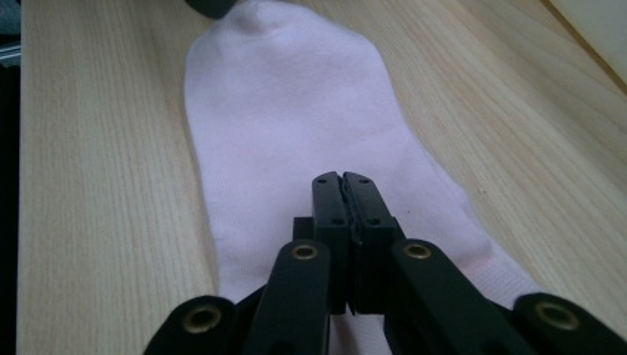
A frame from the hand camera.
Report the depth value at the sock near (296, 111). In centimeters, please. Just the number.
12.0

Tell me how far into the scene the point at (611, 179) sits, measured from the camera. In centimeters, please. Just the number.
12.5

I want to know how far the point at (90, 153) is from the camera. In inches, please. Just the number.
4.9

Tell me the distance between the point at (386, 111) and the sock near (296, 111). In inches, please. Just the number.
1.3

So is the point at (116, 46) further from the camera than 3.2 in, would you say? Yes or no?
Yes

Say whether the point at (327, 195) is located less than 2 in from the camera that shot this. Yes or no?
No

